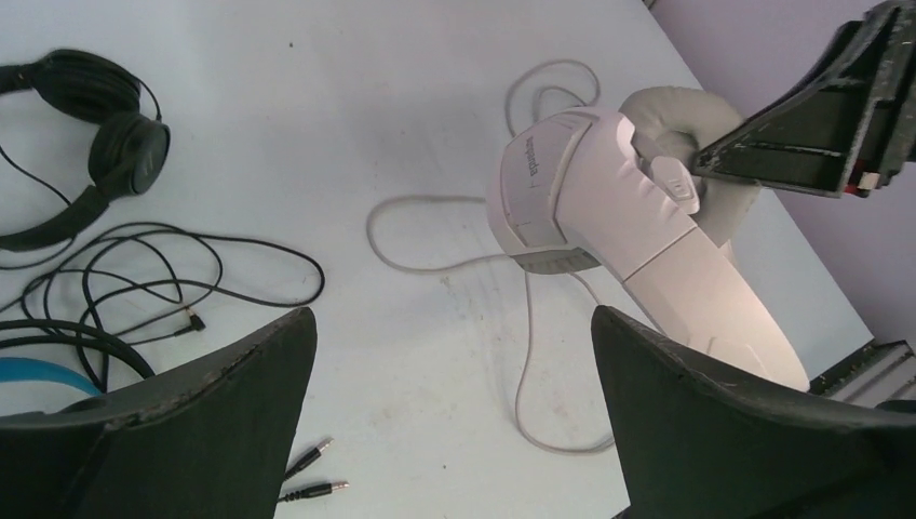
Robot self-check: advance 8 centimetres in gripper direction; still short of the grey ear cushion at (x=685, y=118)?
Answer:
Yep.
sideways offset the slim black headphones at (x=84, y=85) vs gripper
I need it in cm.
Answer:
30.4 centimetres to the left.
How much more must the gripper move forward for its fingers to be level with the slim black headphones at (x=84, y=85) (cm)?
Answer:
26.8 centimetres.
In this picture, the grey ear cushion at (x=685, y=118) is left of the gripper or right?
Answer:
Right.
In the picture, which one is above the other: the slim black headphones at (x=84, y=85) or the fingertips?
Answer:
The slim black headphones at (x=84, y=85).
